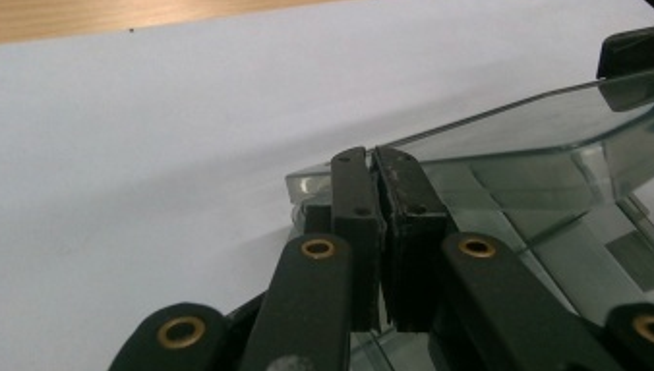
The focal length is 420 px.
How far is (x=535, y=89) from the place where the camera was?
356 mm

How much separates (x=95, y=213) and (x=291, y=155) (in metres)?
0.107

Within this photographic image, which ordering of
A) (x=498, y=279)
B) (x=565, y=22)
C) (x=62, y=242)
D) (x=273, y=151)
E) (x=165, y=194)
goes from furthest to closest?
(x=565, y=22), (x=273, y=151), (x=165, y=194), (x=62, y=242), (x=498, y=279)

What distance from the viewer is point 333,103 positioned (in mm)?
282

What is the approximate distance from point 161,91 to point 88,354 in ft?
0.478

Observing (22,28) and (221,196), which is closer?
(221,196)

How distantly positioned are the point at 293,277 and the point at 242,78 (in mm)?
226

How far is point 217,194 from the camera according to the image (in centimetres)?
22.5

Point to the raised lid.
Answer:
(536,126)

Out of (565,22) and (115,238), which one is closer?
(115,238)

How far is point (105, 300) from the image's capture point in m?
0.185

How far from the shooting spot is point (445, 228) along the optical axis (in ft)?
0.263

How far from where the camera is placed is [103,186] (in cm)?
20.9

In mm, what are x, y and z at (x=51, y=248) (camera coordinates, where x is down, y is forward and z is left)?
(28, 189, 125)

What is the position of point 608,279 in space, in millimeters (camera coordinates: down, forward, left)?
(54, 241, -162)

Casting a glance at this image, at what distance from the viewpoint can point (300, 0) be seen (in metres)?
0.363

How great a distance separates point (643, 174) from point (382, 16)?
292 millimetres

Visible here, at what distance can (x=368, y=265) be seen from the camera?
0.082 metres
